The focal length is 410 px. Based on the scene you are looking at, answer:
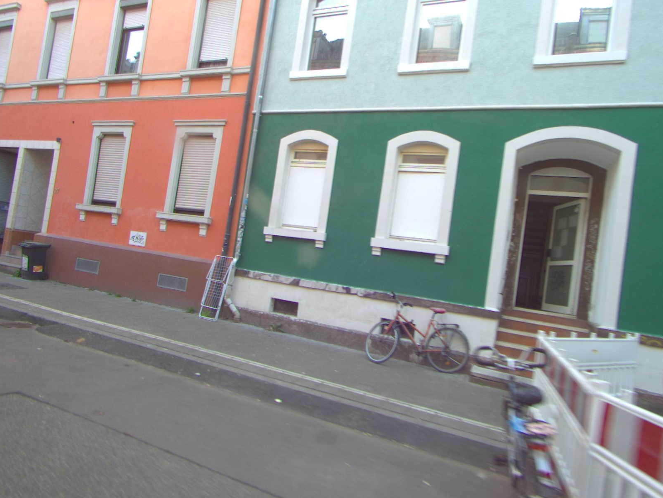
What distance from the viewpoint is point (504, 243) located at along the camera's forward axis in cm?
654

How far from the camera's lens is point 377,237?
7.48 metres

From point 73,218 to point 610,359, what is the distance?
12172 millimetres

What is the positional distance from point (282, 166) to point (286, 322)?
304 centimetres

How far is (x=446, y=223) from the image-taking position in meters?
6.96

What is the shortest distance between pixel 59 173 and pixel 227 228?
19.8 feet

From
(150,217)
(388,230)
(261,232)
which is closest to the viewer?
(388,230)

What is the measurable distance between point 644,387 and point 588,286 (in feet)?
5.87

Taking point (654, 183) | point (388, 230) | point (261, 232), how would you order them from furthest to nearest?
point (261, 232) > point (388, 230) > point (654, 183)

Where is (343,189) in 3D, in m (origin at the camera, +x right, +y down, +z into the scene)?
(0.24, -1.09, 7.85)

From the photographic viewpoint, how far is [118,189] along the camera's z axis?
10.5 metres

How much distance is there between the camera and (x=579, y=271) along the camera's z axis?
699cm

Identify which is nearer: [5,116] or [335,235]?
[335,235]

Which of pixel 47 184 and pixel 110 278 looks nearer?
pixel 110 278

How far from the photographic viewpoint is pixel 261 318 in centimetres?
825

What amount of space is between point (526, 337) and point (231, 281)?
5.70 m

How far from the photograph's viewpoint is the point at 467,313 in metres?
6.57

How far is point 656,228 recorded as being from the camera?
5.65 m

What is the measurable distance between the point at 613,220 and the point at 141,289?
31.3 feet

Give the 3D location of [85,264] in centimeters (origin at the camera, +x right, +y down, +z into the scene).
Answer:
(-619, 40, 1070)

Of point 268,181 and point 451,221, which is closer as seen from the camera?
point 451,221

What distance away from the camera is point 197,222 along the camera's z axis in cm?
916

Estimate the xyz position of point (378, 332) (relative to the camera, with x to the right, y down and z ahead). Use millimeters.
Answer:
(851, 1433, 7253)
